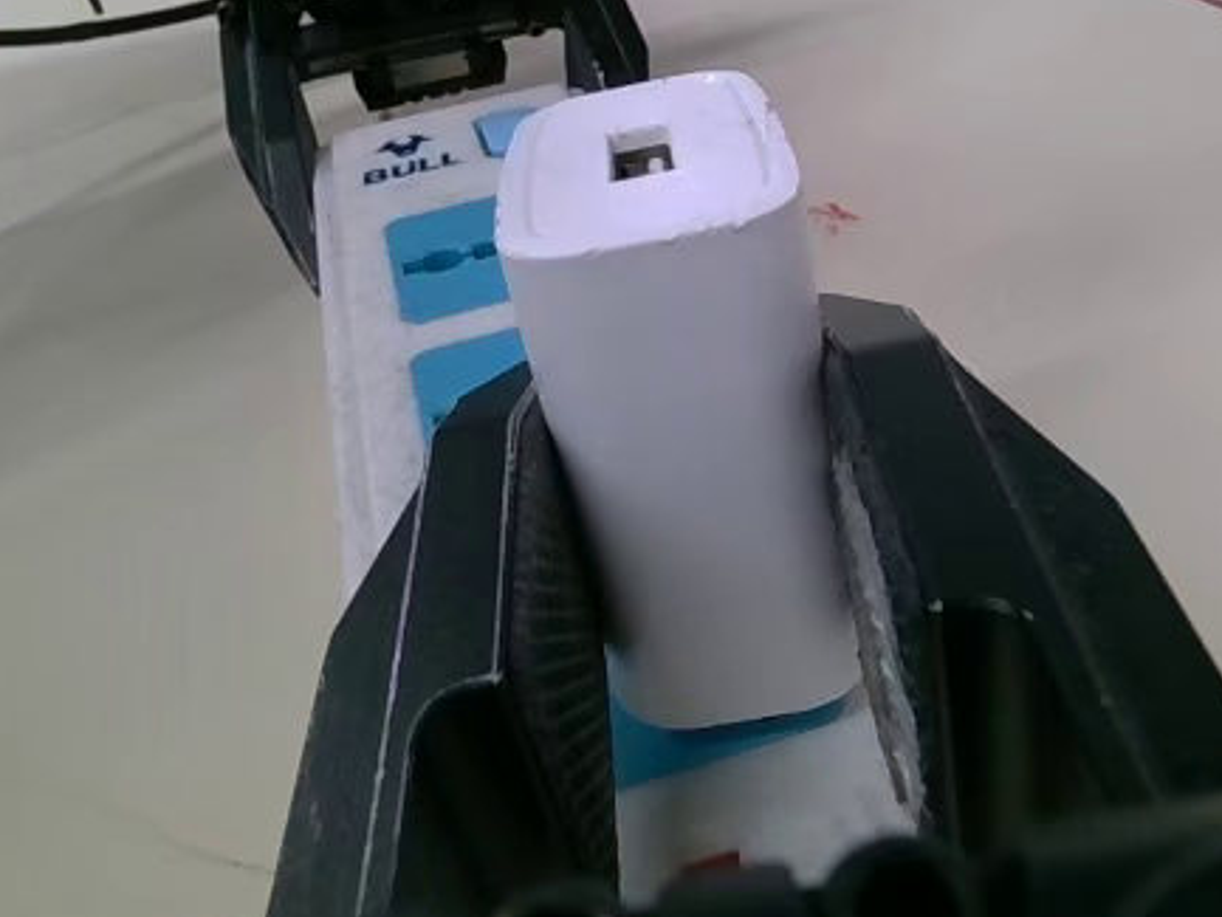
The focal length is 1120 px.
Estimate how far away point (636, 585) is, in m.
0.084
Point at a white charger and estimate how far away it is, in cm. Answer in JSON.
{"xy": [650, 207], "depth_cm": 7.7}
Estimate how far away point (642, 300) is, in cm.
7.5
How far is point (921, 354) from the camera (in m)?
0.078
